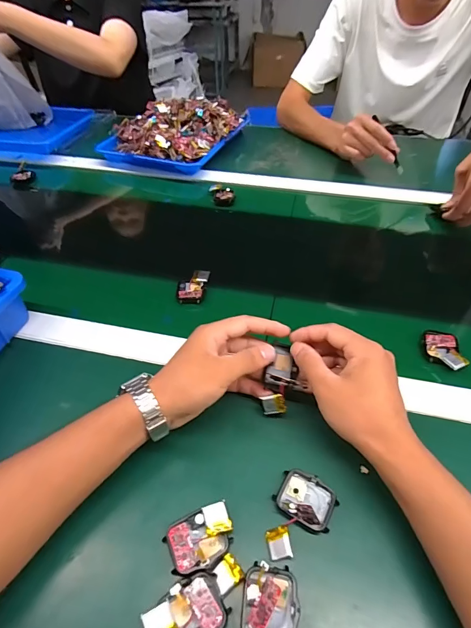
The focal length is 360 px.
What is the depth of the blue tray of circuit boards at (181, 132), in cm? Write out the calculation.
Opposite edges: (96, 151), (248, 119)
Actual size ≈ 34.8 cm
Apparent size = √((248 - 96)² + (151 - 119)²) = 155 px
Depth = focal length × actual size / apparent size = 360 × 34.8 / 155 = 80.8 cm
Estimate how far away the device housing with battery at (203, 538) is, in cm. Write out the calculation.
Opposite edges: (168, 549), (233, 528)
Actual size ≈ 5.2 cm
Apparent size = √((233 - 168)² + (549 - 528)²) = 68 px
Depth = focal length × actual size / apparent size = 360 × 5.2 / 68 = 27.5 cm
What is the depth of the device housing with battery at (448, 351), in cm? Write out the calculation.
Opposite edges: (424, 332), (469, 364)
Actual size ≈ 6.3 cm
Apparent size = √((469 - 424)² + (364 - 332)²) = 55 px
Depth = focal length × actual size / apparent size = 360 × 6.3 / 55 = 41.2 cm
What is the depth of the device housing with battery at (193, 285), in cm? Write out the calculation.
Opposite edges: (177, 300), (210, 272)
Actual size ≈ 5.9 cm
Apparent size = √((210 - 177)² + (300 - 272)²) = 43 px
Depth = focal length × actual size / apparent size = 360 × 5.9 / 43 = 49.4 cm
